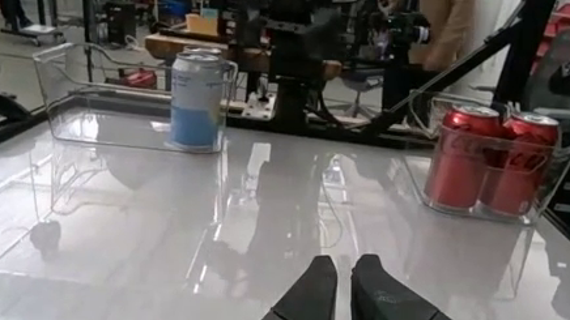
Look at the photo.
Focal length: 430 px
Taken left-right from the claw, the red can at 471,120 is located 18 cm to the right.
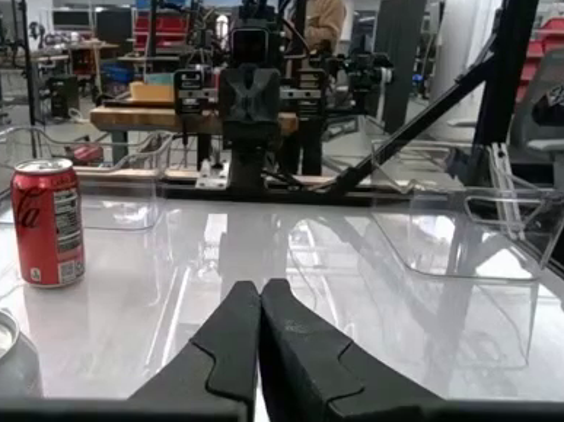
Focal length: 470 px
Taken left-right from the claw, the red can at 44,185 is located 17 cm to the left.
